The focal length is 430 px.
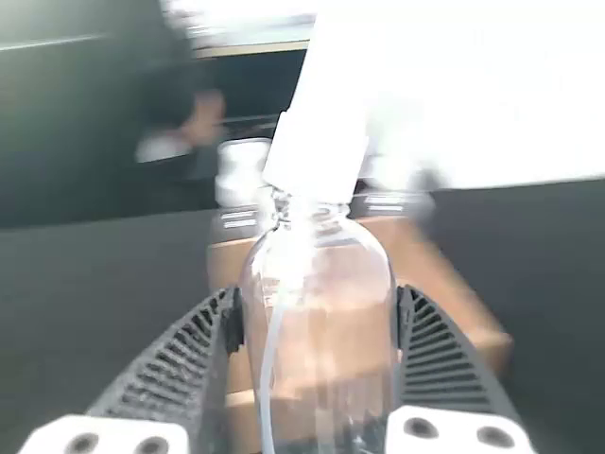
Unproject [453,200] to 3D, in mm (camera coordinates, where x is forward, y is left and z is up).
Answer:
(454, -165, 22)

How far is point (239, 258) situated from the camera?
0.353 meters

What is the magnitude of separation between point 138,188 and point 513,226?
638 mm

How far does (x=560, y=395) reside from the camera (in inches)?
10.38

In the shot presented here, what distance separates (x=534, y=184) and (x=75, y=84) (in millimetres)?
647

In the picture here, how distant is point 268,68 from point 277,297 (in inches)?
63.03

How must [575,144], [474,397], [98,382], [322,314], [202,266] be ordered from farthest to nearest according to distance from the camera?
1. [575,144]
2. [202,266]
3. [98,382]
4. [322,314]
5. [474,397]

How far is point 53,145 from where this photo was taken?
711 mm

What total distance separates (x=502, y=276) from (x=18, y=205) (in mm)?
791

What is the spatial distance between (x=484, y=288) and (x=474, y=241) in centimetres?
6.3

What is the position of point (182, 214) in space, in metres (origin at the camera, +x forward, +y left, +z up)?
(0.471, 0.125, 0.008)

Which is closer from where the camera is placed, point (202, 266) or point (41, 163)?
point (202, 266)

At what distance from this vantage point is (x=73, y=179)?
29.81 inches

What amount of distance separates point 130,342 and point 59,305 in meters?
0.094

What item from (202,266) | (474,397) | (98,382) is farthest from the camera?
(202,266)

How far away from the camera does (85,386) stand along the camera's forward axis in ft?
0.981

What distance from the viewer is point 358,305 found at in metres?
0.113

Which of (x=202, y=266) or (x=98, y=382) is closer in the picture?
(x=98, y=382)

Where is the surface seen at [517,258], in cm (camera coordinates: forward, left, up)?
(37.2, -19.0, -3.2)

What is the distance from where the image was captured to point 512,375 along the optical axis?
278 mm

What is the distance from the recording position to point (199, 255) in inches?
16.03

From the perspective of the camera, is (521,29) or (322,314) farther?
(521,29)

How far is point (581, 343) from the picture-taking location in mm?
294
